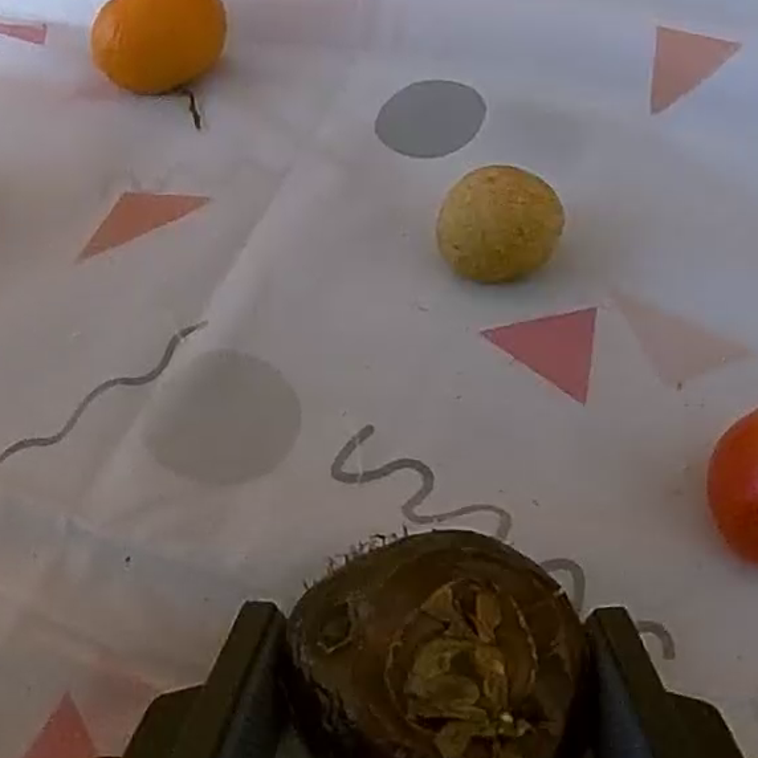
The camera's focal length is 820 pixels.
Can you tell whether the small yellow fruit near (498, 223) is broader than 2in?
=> No.
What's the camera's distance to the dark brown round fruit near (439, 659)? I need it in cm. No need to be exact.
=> The camera is 10cm from the dark brown round fruit near (439, 659).
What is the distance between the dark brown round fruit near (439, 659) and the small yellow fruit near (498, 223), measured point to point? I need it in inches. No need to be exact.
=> 4in
